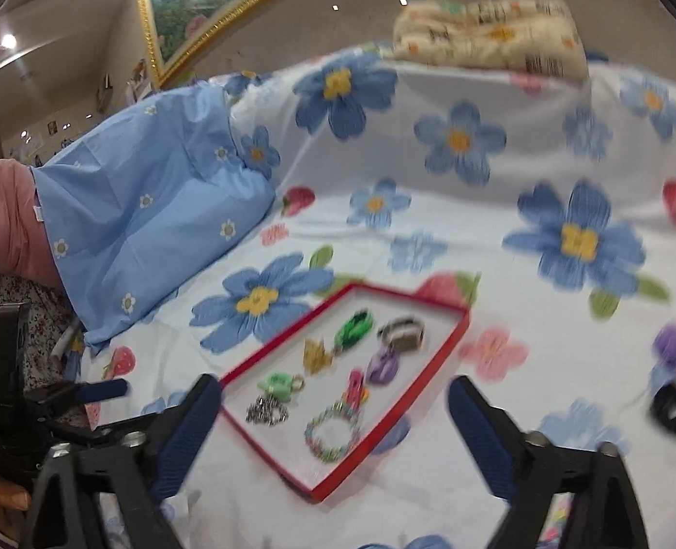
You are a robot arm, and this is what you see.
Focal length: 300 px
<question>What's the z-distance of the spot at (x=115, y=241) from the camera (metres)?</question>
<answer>0.652 m.</answer>
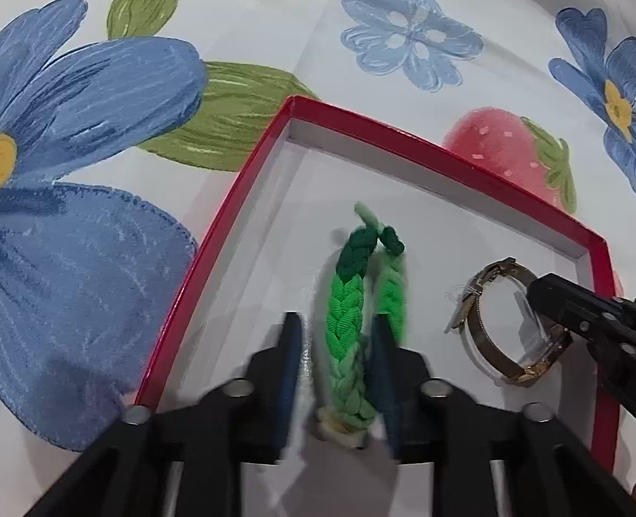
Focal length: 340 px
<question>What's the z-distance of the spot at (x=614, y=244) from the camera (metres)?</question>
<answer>0.194 m.</answer>
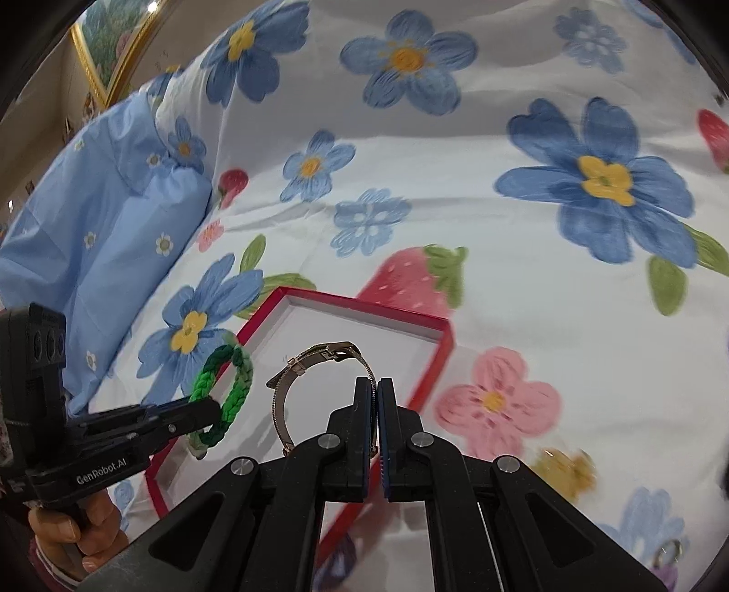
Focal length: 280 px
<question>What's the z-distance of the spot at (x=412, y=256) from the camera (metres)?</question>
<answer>0.273 m.</answer>
